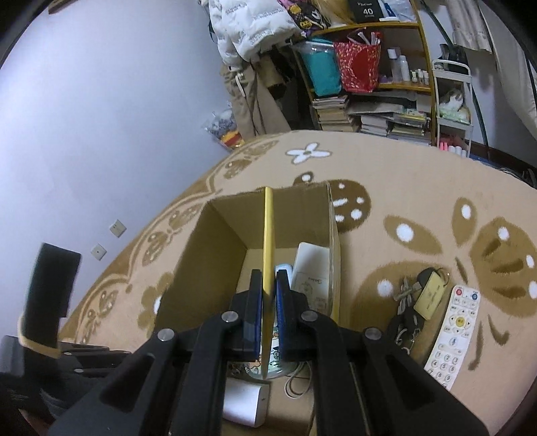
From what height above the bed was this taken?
22.7 cm
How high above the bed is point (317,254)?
2.8 cm
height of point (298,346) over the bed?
15.0 cm
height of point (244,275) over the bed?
0.0 cm
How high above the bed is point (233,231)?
4.8 cm
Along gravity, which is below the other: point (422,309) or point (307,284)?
Point (422,309)
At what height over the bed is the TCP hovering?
11.5 cm
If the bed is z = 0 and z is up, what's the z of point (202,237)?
9.1 cm
